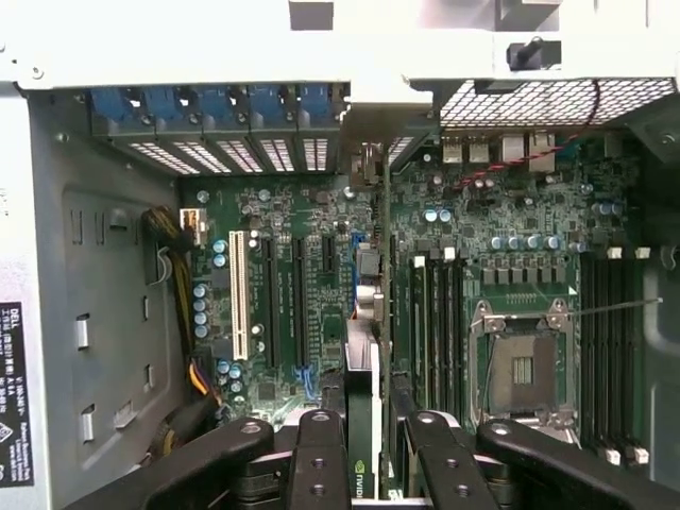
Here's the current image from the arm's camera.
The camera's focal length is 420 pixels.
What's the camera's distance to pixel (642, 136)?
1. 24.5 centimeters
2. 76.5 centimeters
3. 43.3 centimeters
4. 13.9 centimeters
1
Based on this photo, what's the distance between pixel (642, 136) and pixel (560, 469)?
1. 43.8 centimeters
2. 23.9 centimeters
2
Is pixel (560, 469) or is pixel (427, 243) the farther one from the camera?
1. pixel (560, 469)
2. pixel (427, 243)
2
